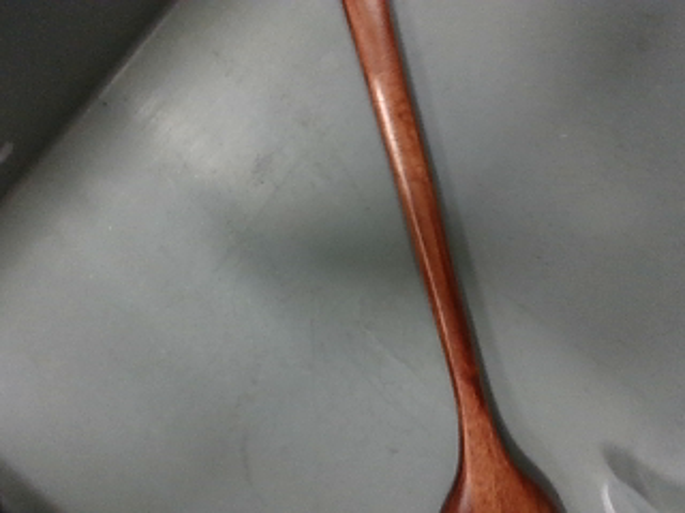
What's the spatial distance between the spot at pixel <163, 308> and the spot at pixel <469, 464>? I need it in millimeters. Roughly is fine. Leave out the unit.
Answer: 103
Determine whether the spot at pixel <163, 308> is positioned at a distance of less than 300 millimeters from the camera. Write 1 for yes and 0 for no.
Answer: 1
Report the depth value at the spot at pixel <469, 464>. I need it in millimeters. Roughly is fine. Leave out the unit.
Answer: 192
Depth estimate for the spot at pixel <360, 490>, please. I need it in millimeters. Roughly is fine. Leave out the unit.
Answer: 205
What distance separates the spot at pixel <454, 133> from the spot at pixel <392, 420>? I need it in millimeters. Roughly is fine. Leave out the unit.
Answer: 88
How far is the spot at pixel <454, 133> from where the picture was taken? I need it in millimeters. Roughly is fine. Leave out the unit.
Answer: 187
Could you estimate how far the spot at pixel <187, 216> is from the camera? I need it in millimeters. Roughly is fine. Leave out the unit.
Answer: 196
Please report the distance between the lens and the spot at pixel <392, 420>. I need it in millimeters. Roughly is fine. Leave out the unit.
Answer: 201
